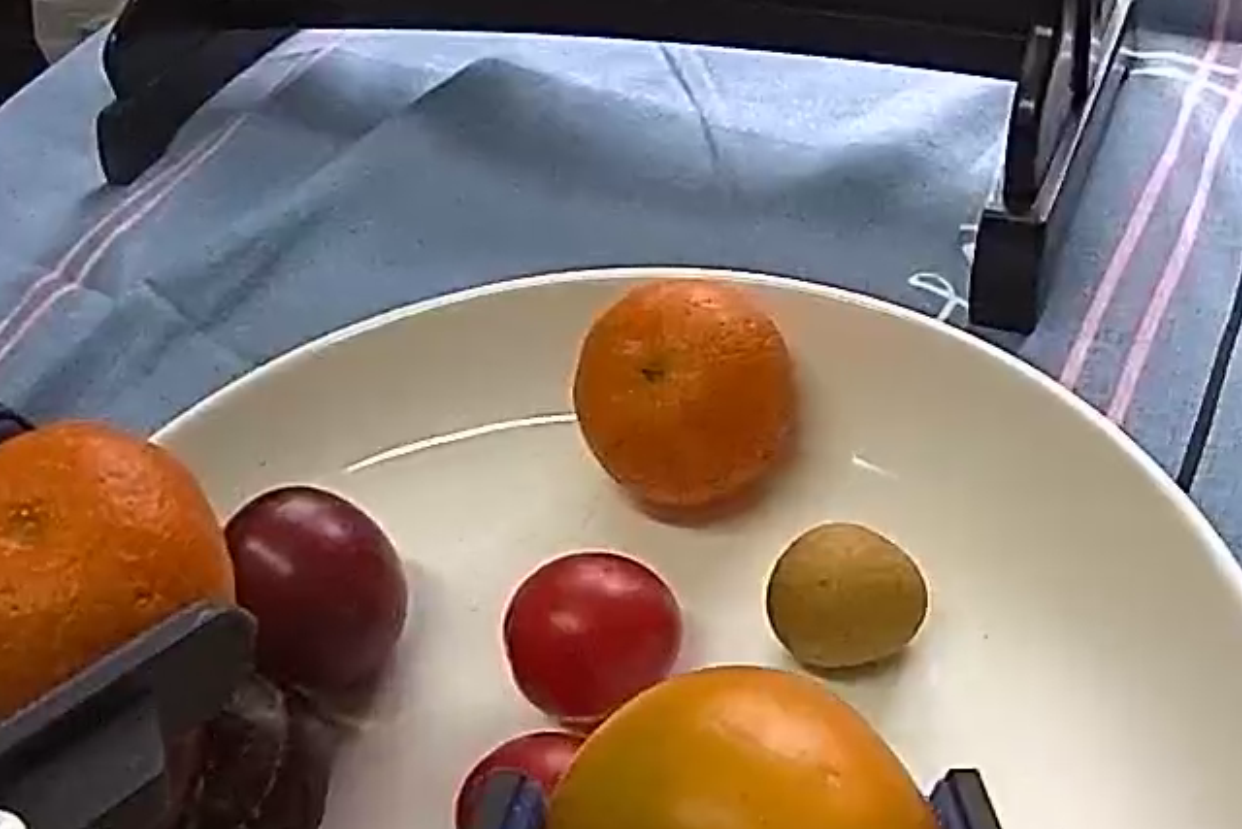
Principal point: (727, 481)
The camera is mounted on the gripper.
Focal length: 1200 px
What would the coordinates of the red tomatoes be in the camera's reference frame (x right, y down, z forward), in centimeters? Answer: (-2.5, 2.2, 20.1)
